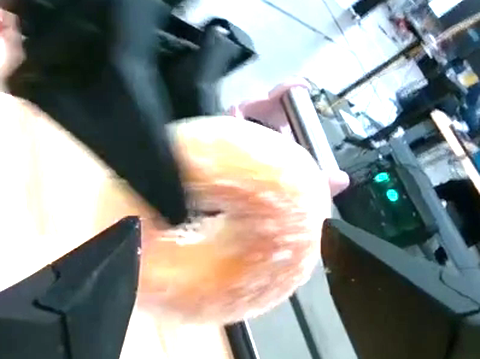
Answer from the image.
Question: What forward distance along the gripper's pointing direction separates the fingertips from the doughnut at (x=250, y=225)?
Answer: about 2 cm

